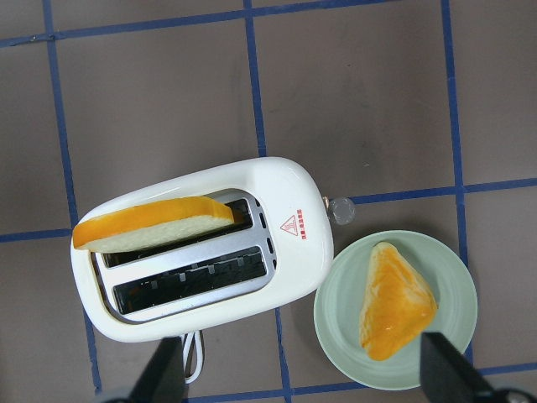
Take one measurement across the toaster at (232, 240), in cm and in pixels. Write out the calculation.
Real span ≈ 21.9 cm
Edge pixels: (76, 286), (326, 214)
Span in the image = √((326 − 76)² + (286 − 214)²) = 260 px
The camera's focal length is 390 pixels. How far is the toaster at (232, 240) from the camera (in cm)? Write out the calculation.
Distance = focal length × real span ÷ span in the image = 390 × 21.9 ÷ 260 = 32.9 cm
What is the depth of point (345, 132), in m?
0.480
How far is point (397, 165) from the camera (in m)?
0.483
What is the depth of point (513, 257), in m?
0.492
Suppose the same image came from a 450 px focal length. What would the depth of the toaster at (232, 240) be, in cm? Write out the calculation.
Distance = focal length × real span ÷ span in the image = 450 × 21.9 ÷ 260 = 37.9 cm
